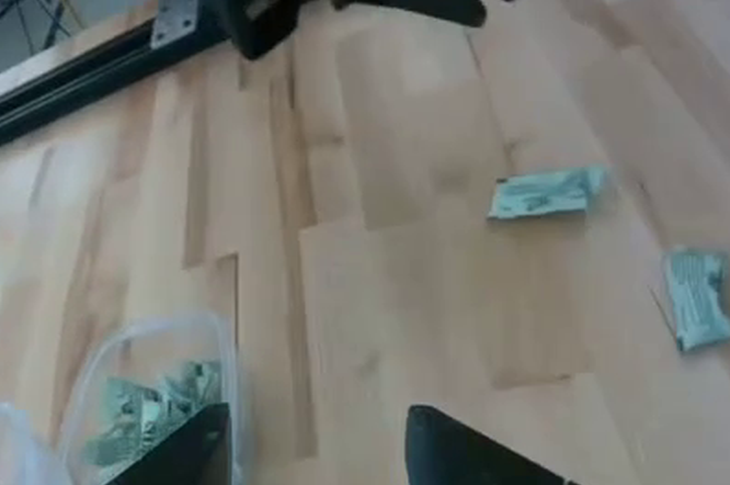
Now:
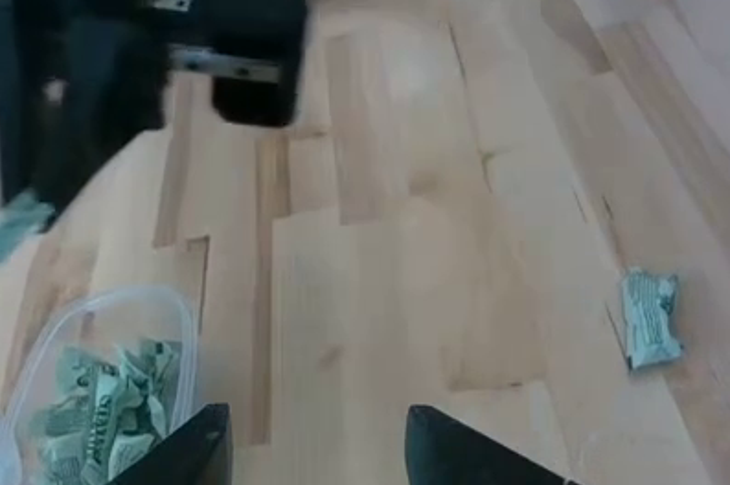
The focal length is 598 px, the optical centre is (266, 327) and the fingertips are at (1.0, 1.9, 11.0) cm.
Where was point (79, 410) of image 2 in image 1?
[127, 438]
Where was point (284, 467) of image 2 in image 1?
[330, 479]
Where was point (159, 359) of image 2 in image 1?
[199, 380]
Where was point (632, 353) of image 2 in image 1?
[682, 335]
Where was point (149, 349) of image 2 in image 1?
[189, 372]
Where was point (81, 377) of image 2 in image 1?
[126, 405]
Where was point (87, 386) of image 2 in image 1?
[132, 413]
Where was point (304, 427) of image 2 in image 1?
[349, 437]
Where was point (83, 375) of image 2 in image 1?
[127, 403]
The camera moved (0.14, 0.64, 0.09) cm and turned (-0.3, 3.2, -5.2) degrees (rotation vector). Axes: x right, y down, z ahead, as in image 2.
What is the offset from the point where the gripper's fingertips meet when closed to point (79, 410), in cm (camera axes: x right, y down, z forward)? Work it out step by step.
Match in image 1: (127, 438)
Lens distortion: small
Without the rotation = (127, 438) rotated by (0.3, -3.2, 5.2) degrees = (82, 422)
Disparity in y = 422 - 410 = 12 px
Pixels from centre = 422 - 327 = 95 px
Depth = (focal length * move down - pixels from centre * move ahead) / disparity = (598 * 0.64 - 95 * 0.09) / 12 = (382.72 - 8.55) / 12 = 374.17 / 12 = 31.2 cm
Right of the camera = (x - centre x) * depth / focal length = (79 - 266) * 31.2 / 598 = -9.8 cm
Down from the camera = (y - centre y) * depth / focal length = (410 - 327) * 31.2 / 598 = 4.3 cm
Offset = (right, down, depth) - fingertips = (-9.8, 4.3, 31.2) - (1.0, 1.9, 11.0) = (-10.8, 2.4, 20.2) cm
If I closed now, would that point be between the fingertips? no
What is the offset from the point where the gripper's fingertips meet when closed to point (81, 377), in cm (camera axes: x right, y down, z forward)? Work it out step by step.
Match in image 1: (126, 405)
Lens distortion: small, but there's too little parallax to triangulate reliably
Estimated depth: about 31.8 cm
Right of the camera = (x - centre x) * depth / focal length = (81 - 266) * 31.8 / 598 = -9.8 cm
Down from the camera = (y - centre y) * depth / focal length = (377 - 327) * 31.8 / 598 = 2.7 cm
Offset = (right, down, depth) - fingertips = (-9.8, 2.7, 31.8) - (1.0, 1.9, 11.0) = (-10.8, 0.8, 20.8) cm
If I closed now, would that point be between the fingertips? no
